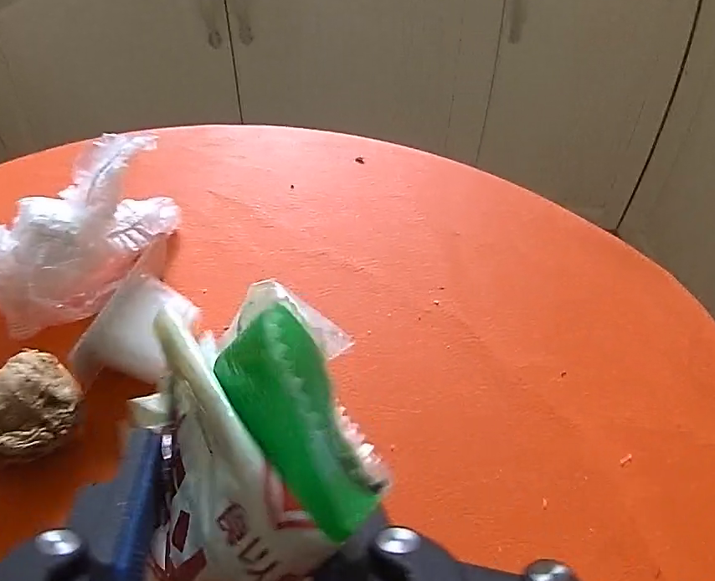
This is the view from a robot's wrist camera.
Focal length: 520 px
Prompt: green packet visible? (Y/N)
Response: Y

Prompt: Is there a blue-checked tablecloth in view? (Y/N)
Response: N

